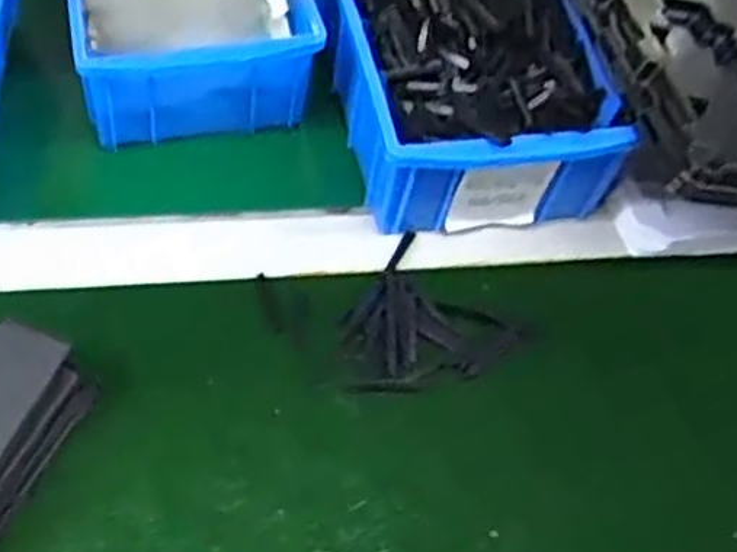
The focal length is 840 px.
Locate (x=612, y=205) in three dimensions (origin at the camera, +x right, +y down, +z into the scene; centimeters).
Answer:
(12.8, -3.3, 50.6)

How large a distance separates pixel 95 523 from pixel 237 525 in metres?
0.065

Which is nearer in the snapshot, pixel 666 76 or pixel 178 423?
pixel 178 423

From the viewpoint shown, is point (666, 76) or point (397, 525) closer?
point (397, 525)

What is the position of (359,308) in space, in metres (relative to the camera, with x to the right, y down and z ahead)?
(-0.006, 0.019, 0.442)

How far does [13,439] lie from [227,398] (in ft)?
0.349

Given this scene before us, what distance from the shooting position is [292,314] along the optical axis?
43.5 cm

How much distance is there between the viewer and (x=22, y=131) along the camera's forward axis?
570 mm

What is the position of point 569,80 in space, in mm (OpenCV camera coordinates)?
(102, -99, 508)

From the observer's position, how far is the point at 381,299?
1.466 ft

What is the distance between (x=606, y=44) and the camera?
1.607 ft

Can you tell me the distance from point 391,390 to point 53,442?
0.164 meters

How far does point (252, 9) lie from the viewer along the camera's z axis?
50.8 cm

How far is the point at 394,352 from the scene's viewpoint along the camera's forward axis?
42.8 centimetres

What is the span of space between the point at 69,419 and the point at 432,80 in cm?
25.9

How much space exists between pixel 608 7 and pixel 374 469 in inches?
11.01

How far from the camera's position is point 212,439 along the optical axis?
38.5 cm

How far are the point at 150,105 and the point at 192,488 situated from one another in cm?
22.3

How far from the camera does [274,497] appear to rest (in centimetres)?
37.4

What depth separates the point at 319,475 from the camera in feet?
1.262
